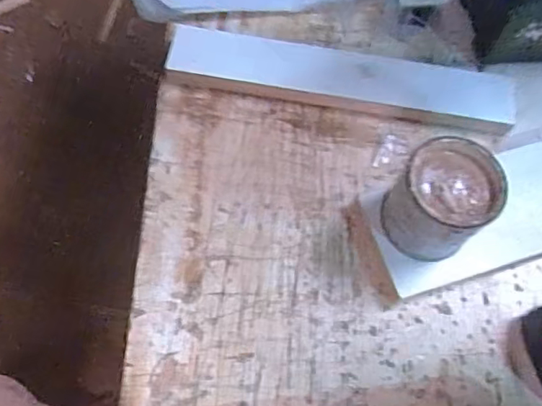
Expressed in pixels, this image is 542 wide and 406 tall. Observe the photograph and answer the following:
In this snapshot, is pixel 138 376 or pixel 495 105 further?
pixel 495 105

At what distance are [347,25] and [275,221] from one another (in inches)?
7.80

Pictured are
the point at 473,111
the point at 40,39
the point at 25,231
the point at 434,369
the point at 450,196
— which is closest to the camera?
the point at 450,196

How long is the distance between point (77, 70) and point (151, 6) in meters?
1.11

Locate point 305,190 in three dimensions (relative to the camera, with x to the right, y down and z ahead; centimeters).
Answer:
(2.7, -1.0, 43.9)

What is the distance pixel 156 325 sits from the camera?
0.39m

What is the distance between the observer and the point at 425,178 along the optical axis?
14.20 inches

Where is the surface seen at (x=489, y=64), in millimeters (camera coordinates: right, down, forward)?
(193, -123, 487)

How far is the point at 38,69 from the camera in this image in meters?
1.48

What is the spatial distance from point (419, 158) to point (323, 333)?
14.1cm

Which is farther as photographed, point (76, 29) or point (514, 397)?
point (76, 29)

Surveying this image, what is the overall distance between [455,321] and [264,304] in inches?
5.56

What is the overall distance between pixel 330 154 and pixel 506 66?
18.2 centimetres

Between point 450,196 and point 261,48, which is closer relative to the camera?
point 450,196

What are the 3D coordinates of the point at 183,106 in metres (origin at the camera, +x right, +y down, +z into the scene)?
(-0.074, -0.082, 0.463)

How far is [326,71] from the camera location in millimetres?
474

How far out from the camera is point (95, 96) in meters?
1.48

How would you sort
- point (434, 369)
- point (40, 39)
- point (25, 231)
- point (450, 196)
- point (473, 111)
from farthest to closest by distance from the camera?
1. point (40, 39)
2. point (25, 231)
3. point (473, 111)
4. point (434, 369)
5. point (450, 196)

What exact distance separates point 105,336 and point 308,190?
36.07 inches

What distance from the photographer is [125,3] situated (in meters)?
1.54

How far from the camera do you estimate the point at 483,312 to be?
1.342 feet

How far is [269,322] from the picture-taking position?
39.9 centimetres

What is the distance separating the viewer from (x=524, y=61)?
1.595 ft
